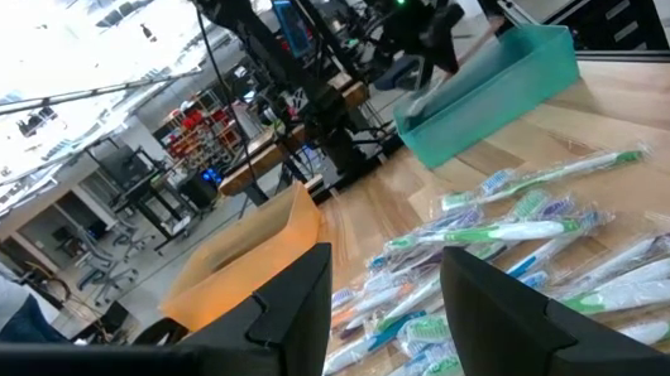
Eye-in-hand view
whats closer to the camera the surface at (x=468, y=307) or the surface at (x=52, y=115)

The surface at (x=468, y=307)

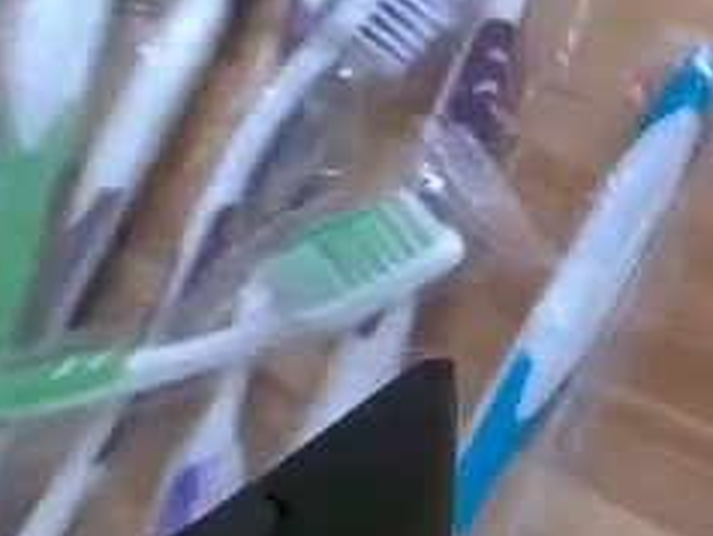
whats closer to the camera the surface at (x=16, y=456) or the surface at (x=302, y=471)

The surface at (x=302, y=471)

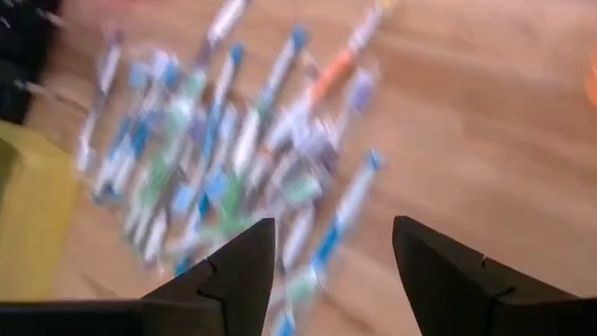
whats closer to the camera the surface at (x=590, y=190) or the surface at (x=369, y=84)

The surface at (x=590, y=190)

